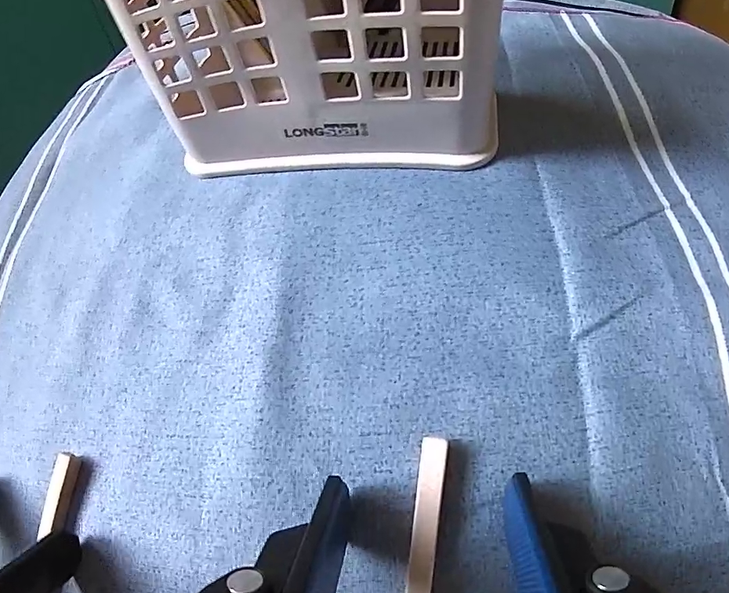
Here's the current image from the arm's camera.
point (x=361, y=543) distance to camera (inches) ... 4.6
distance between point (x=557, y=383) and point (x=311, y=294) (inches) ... 3.3
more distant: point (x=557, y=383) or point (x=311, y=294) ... point (x=311, y=294)
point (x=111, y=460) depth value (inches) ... 5.5
